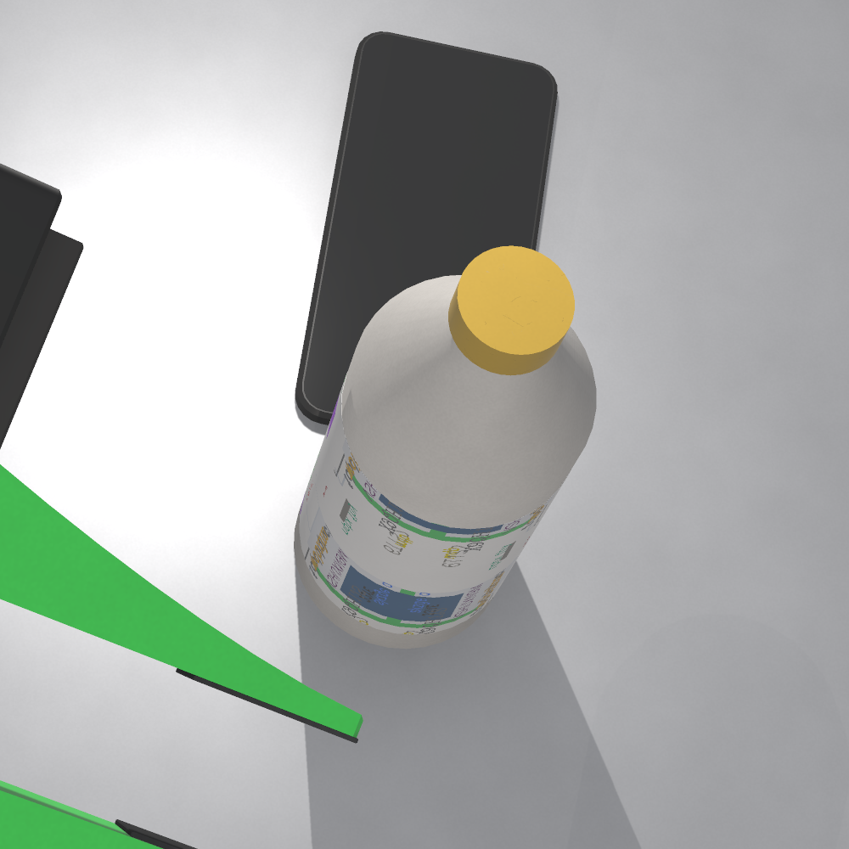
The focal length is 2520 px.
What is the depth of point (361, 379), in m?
0.672
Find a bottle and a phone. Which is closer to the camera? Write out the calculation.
Bottle: pixel (445, 449), depth ≈ 65.8 cm
Phone: pixel (420, 186), depth ≈ 84.0 cm
Compare the depths: 65.8 < 84.0
Closer to the camera: bottle
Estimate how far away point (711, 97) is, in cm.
88.2
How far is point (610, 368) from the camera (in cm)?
83.5
